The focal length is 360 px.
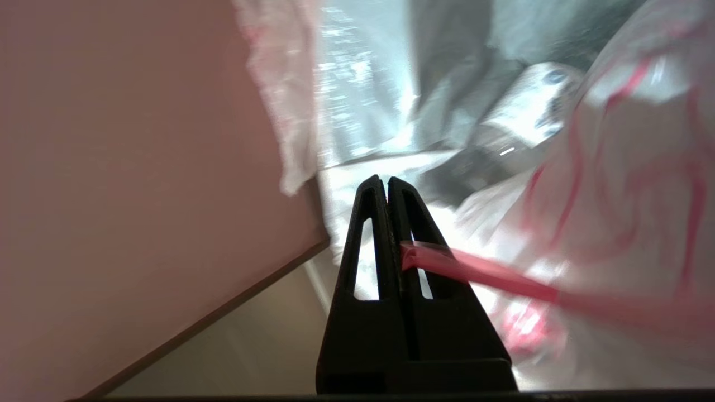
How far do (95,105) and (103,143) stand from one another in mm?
55

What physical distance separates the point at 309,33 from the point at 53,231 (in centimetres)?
47.3

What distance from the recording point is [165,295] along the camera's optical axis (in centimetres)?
66.0

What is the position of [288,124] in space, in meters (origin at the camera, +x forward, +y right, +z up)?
(0.571, -0.111, 0.123)

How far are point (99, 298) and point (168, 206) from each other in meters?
0.183

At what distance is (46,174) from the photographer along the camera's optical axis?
0.500 metres

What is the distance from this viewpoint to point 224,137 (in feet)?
2.144

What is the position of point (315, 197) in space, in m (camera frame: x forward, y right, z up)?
(0.812, -0.097, 0.010)

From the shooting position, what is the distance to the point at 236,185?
68.9 cm

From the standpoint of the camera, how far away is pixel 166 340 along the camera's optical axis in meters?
0.679

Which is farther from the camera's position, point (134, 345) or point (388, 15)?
point (134, 345)

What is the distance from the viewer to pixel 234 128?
0.662 metres

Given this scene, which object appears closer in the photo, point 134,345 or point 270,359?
point 134,345

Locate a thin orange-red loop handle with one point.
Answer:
[480, 273]

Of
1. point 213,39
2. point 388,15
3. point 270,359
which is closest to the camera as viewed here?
point 388,15

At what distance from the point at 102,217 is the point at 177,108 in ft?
0.689

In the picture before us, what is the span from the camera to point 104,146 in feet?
1.770

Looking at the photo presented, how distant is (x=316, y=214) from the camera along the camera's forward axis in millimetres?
825
